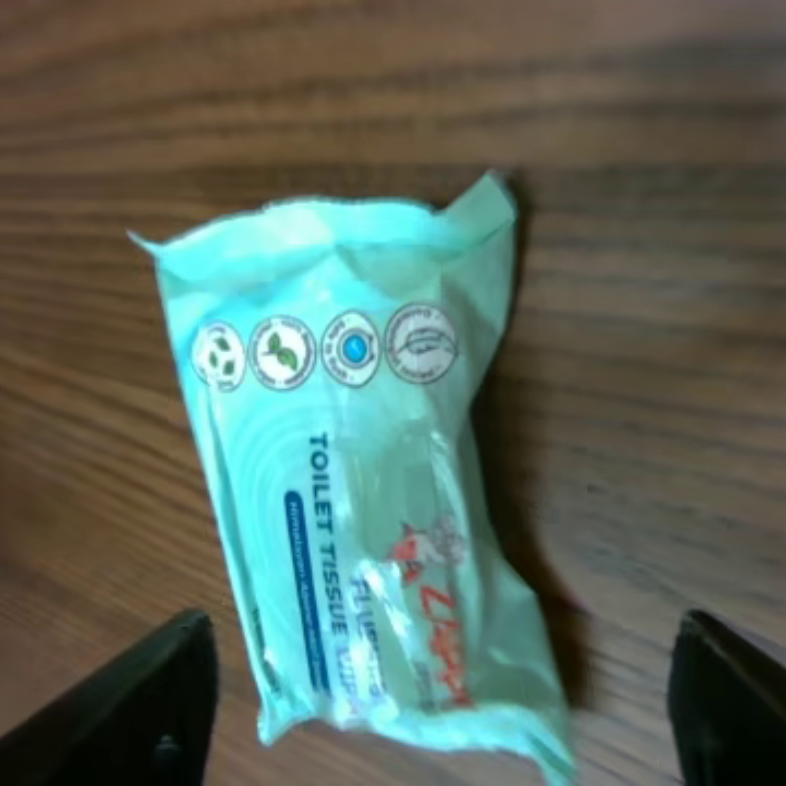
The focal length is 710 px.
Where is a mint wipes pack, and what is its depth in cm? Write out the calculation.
Location: (339, 298)
Edge pixels: (323, 200), (389, 737)
Apparent span = sqrt((389 - 323)**2 + (737 - 200)**2) = 541 px
Real span ~ 11.0 cm
Depth = focal length * real span / apparent span = 710 * 11.0 / 541 = 14.4 cm
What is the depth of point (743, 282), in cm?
12.8
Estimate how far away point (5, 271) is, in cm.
20.1
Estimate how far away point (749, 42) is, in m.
0.120
